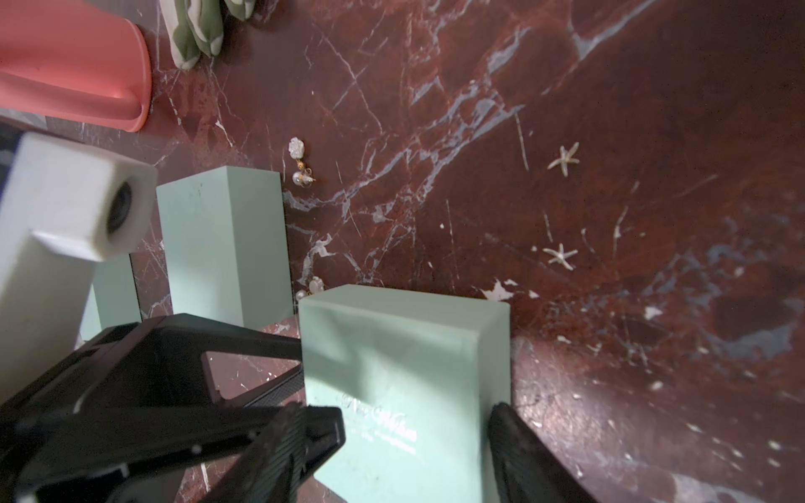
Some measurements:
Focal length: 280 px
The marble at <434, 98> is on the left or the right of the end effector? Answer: right
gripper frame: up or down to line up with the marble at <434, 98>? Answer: up
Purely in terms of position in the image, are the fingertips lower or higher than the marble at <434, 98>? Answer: lower
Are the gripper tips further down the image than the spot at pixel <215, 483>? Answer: no
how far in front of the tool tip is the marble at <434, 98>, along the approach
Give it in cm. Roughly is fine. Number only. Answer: 8
